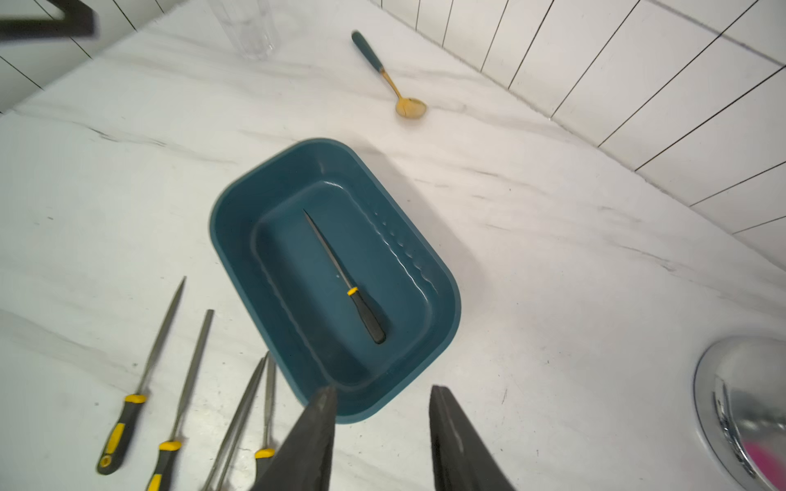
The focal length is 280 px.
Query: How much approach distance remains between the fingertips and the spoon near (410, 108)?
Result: 0.37 meters.
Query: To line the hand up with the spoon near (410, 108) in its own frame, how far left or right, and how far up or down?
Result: Right 0.03 meters and up 0.08 meters.
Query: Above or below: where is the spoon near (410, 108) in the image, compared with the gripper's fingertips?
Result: Above.
